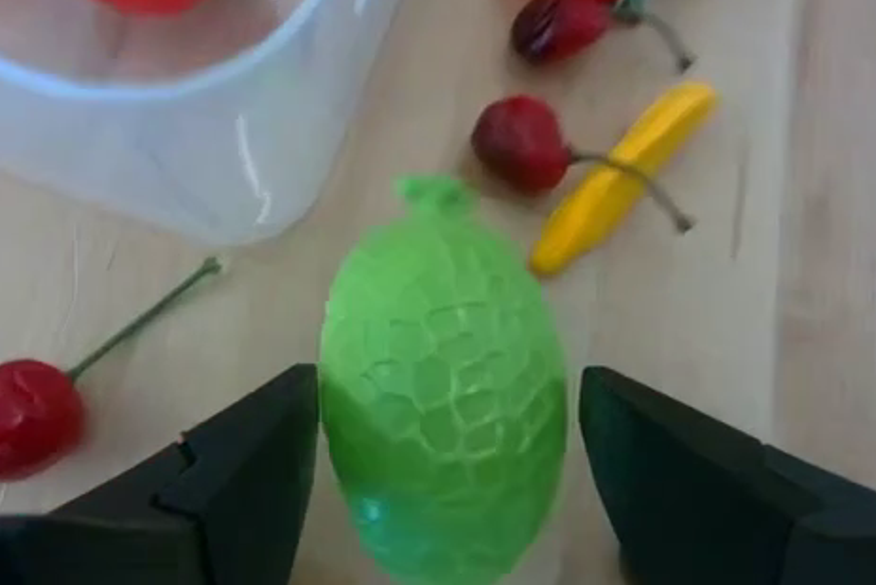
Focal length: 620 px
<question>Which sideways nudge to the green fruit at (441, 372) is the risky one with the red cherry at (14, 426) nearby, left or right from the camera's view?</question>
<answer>left</answer>
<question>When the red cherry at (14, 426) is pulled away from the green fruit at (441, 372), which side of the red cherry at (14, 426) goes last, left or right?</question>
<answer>right</answer>
